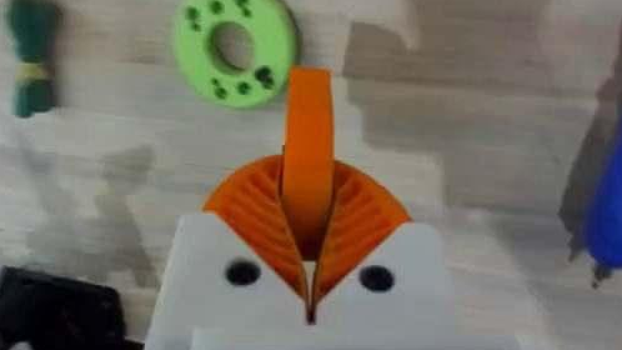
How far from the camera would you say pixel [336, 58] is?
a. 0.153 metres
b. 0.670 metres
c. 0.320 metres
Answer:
c
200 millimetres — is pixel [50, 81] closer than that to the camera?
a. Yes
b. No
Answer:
b
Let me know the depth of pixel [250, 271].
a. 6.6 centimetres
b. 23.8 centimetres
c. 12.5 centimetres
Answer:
c
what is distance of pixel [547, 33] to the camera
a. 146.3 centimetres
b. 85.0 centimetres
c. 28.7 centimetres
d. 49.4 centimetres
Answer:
c
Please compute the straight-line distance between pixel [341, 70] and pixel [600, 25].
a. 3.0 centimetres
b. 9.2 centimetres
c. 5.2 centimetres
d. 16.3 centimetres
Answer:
d
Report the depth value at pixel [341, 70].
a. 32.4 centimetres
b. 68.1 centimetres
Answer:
a
